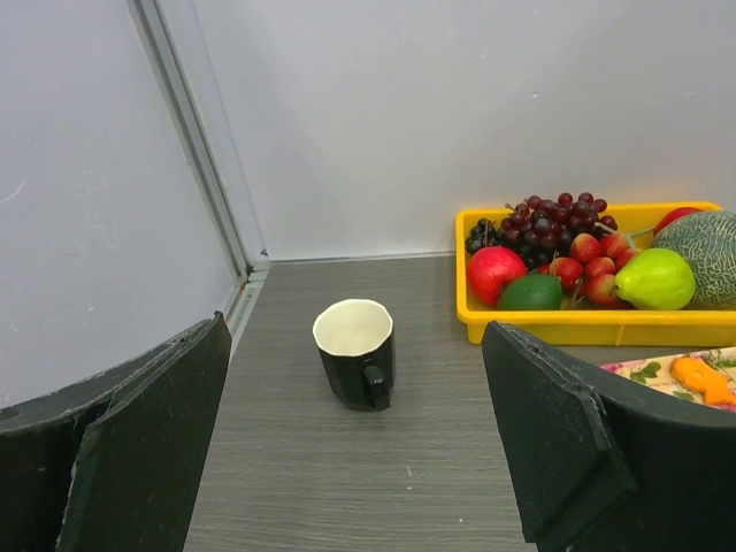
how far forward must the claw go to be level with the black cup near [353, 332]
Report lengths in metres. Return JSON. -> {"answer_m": 0.20}
